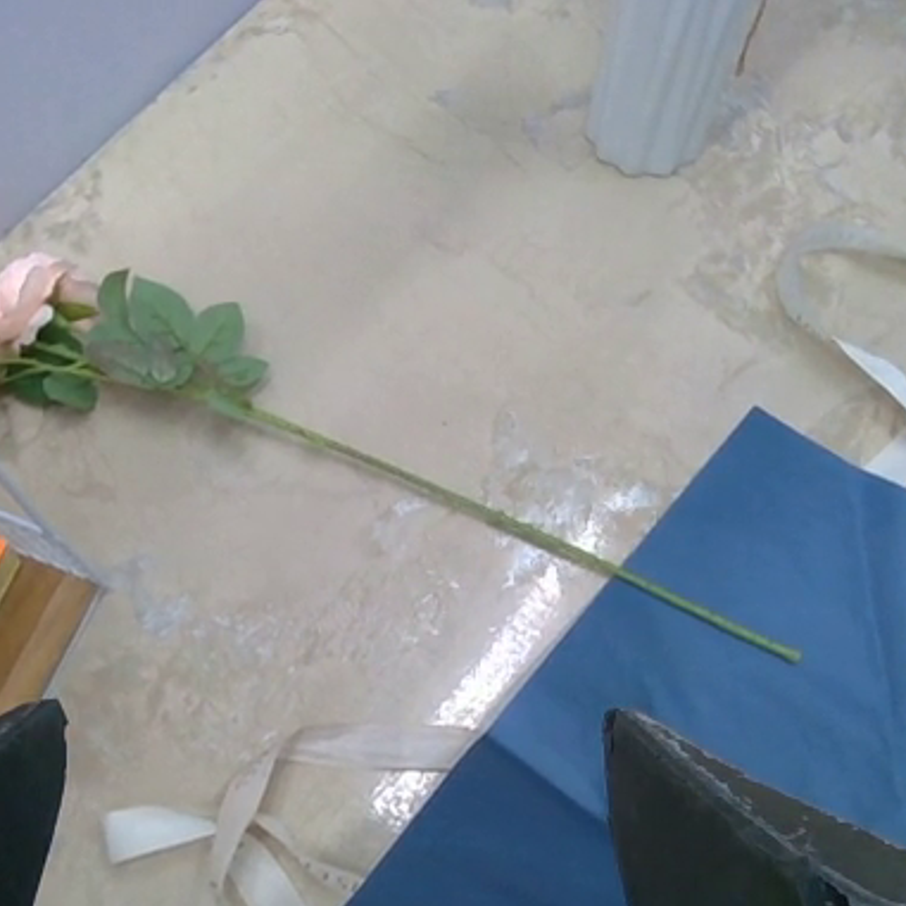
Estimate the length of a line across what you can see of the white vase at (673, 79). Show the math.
Actual size ≈ 7.6 cm
Opposite edges: (604, 60), (721, 93)
Size in the image = √((721 − 604)² + (93 − 60)²) = 122 px
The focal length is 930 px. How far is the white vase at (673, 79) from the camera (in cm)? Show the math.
Distance from the camera = focal length × actual size ÷ size in the image = 930 × 7.6 ÷ 122 = 57.9 cm
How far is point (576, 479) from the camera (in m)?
0.557
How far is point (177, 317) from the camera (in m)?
0.570
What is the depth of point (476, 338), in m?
0.597
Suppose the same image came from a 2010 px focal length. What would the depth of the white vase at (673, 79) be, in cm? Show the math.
Distance from the camera = focal length × actual size ÷ size in the image = 2010 × 7.6 ÷ 122 = 125.2 cm
